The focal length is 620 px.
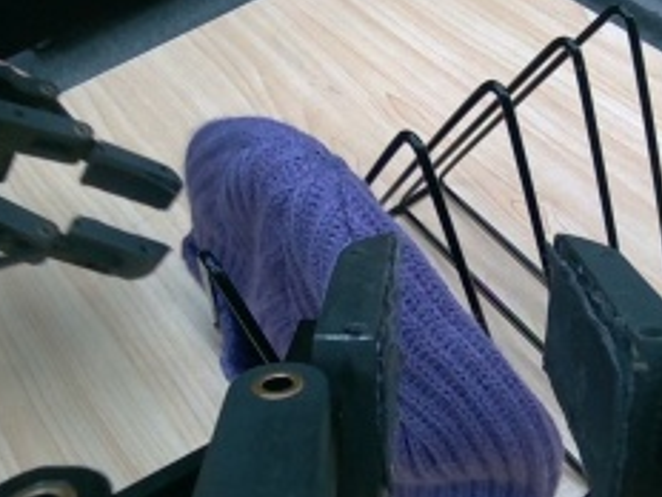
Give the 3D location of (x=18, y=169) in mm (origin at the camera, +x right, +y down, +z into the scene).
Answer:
(-201, -52, 437)

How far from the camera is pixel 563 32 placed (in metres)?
0.453

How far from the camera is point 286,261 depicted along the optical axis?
0.169 m

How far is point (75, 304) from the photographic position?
1.220ft

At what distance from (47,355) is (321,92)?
9.39 inches

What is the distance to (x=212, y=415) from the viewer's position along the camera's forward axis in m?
0.323

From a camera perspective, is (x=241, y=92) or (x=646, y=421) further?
(x=241, y=92)

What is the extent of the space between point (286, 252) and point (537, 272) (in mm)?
212

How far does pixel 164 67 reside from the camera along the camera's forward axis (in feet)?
1.581

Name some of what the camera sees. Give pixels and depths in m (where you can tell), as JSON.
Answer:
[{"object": "black wire rack", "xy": [589, 104]}, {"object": "purple knit hat", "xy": [289, 209], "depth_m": 0.162}]

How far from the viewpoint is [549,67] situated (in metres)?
0.394

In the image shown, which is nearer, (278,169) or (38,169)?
(278,169)

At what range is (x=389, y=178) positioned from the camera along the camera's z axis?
0.393 metres

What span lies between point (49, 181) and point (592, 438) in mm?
416

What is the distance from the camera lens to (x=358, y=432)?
0.076 meters

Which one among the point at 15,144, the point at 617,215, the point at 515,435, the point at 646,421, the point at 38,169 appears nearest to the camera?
the point at 646,421

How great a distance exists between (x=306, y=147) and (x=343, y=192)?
2.1 centimetres

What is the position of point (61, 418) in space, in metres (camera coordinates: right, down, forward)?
(-0.133, 0.085, 0.332)
